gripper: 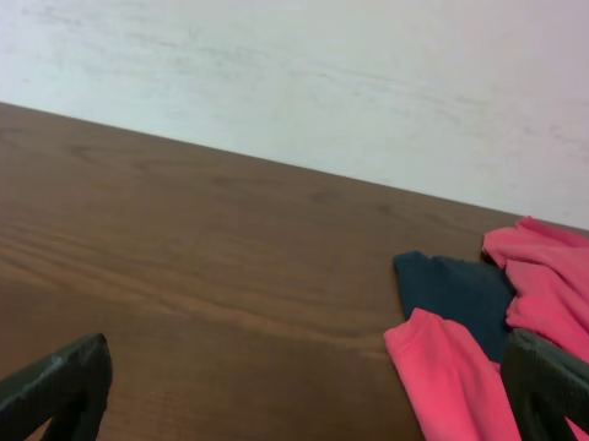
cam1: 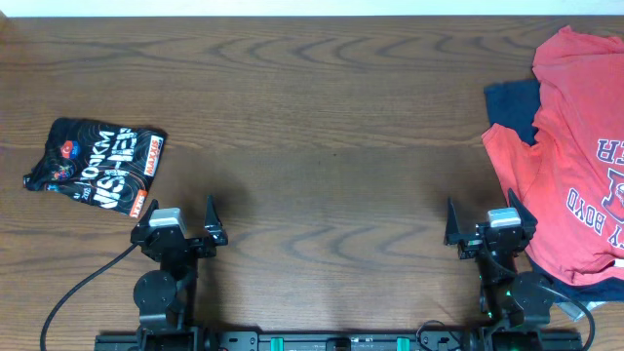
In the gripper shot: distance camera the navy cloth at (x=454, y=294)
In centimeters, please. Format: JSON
{"answer_cm": 38.2}
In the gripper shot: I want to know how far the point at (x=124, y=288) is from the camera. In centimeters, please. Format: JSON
{"answer_cm": 33.7}
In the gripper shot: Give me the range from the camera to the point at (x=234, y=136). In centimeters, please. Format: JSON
{"answer_cm": 61.2}
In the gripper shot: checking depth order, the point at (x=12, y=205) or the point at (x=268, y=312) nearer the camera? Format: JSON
{"answer": "point at (x=268, y=312)"}
